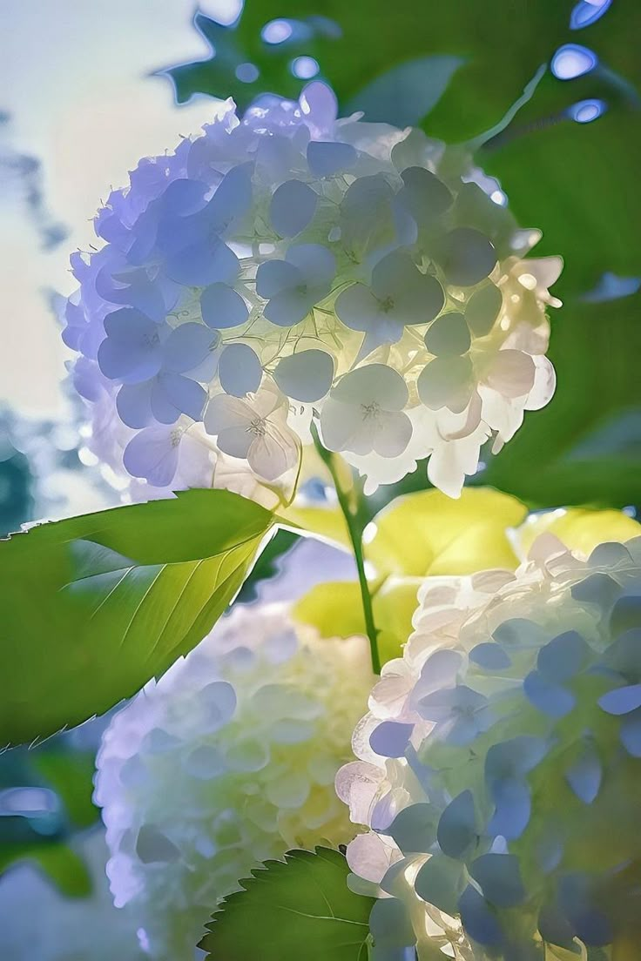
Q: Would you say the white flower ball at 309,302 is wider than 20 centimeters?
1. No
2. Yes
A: 1. No
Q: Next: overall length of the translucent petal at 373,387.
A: 2.1 centimeters
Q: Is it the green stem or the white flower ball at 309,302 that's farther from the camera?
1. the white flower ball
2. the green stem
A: 2. the green stem
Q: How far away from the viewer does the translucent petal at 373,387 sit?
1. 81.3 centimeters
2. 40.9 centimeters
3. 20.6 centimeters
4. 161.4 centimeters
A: 2. 40.9 centimeters
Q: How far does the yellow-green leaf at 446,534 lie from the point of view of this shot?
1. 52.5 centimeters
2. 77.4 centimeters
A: 1. 52.5 centimeters
